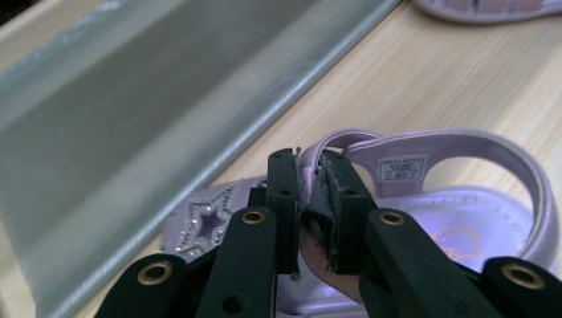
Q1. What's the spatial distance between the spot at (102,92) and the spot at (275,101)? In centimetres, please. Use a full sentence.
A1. Taking depth into account, the spot at (102,92) and the spot at (275,101) are 16.3 cm apart.

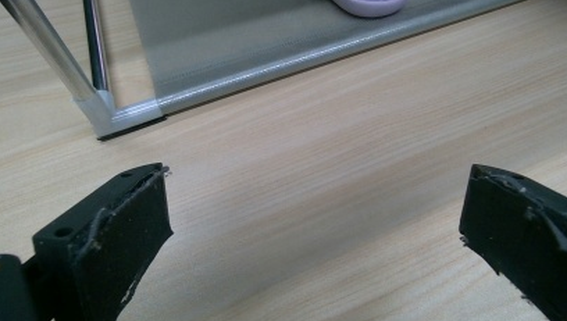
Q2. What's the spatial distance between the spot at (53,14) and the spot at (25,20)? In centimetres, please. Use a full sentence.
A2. Taking depth into account, the spot at (53,14) and the spot at (25,20) are 15.7 cm apart.

